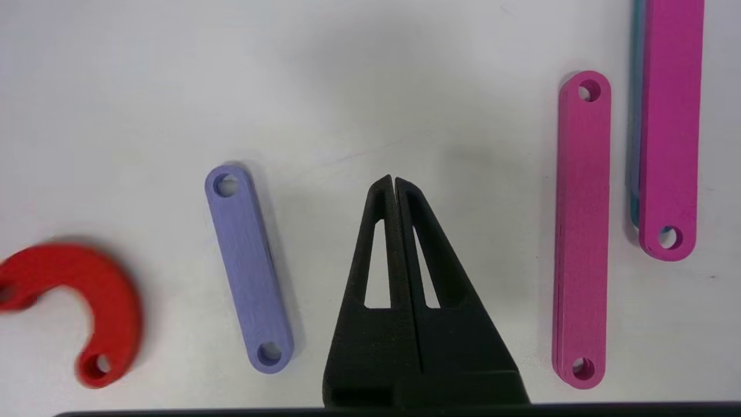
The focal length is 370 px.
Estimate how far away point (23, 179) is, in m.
0.17
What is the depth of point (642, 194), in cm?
14.7
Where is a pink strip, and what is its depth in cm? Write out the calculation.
Pixel: (582, 200)
Edges: (578, 387), (586, 71)
Size in the image = √((586 − 578)² + (387 − 71)²) = 316 px
Physical size ≈ 12.8 cm
Depth = focal length × physical size / size in the image = 370 × 12.8 / 316 = 15.0 cm
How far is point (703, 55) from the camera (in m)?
0.16
